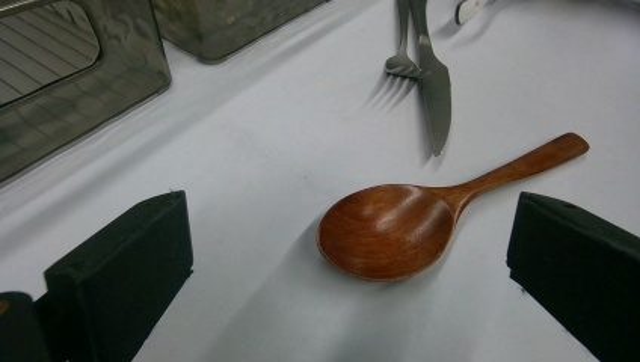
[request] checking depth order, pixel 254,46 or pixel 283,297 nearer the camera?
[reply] pixel 283,297
